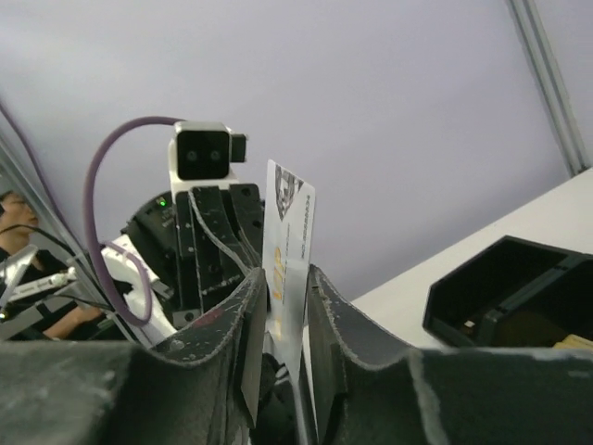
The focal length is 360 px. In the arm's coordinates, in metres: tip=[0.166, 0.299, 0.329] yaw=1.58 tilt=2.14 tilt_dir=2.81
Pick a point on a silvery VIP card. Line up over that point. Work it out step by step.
Silvery VIP card: at (289, 195)
Where the gripper would land: (287, 274)
Offset right in the image ~ 0.016 m
Offset up in the image ~ 0.001 m
Image right, in the arm's axes = (cos(yaw), sin(yaw)) = (cos(1.58), sin(1.58)) = (-0.009, 1.000)
Image up, in the arm's axes = (-sin(yaw), cos(yaw)) = (-1.000, -0.009)
Move = offset right * image right + offset up * image up = 0.016 * (-0.009, 1.000) + 0.001 * (-1.000, -0.009) = (-0.001, 0.016) m
Goal = tip + move = (0.166, 0.299) + (-0.001, 0.016) = (0.165, 0.315) m
Length of the move = sqrt((-0.001)**2 + 0.016**2) = 0.016 m
Lined up already (within 0.02 m)? 0.016 < 0.02, so yes
